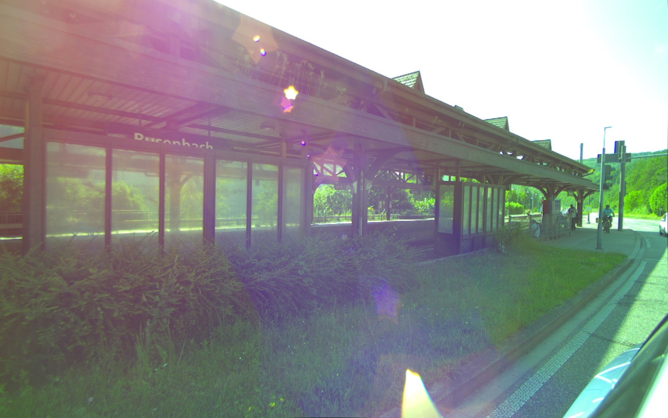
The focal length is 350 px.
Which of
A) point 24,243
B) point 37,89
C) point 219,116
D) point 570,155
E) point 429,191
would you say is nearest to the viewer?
point 37,89

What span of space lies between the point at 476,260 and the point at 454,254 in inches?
57.6

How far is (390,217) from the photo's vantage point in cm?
3306

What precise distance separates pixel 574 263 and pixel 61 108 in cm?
1089

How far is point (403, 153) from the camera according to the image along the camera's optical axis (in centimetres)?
955

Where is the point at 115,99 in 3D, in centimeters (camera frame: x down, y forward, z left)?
(-136, 462, 286)

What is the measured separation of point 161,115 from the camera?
5.51 metres

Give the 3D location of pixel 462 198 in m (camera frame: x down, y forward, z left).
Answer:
(-0.19, 10.53, -4.06)

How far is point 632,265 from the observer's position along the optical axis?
30.5ft

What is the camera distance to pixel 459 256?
9445 millimetres

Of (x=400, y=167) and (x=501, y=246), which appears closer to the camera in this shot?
(x=501, y=246)

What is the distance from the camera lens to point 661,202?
79.7 metres

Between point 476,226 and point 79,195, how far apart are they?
10774 mm

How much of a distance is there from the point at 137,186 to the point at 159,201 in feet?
0.98

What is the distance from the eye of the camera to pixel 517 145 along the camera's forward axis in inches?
693

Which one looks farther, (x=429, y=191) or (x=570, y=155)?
(x=429, y=191)

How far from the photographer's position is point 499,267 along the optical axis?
7802 millimetres

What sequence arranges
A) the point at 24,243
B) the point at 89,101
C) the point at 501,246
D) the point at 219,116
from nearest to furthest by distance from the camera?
1. the point at 89,101
2. the point at 219,116
3. the point at 501,246
4. the point at 24,243

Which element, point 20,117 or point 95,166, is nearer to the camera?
point 95,166

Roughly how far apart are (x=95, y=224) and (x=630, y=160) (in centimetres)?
3491

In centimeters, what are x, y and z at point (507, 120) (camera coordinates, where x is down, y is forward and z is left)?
(-490, 2070, -1068)

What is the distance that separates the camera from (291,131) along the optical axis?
6571mm

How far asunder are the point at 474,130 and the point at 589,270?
10986 millimetres
